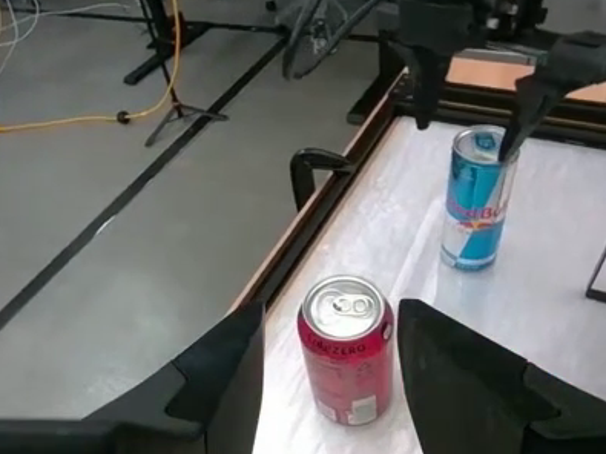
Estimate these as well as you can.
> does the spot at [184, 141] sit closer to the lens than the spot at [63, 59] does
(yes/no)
yes
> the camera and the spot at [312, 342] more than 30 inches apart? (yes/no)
no
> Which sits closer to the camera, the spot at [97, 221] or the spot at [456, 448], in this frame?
the spot at [456, 448]
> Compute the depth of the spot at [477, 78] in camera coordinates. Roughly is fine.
29 inches
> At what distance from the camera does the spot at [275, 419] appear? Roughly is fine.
16 inches
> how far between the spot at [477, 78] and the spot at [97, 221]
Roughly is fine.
64 inches
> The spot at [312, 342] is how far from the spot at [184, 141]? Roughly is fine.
81 inches
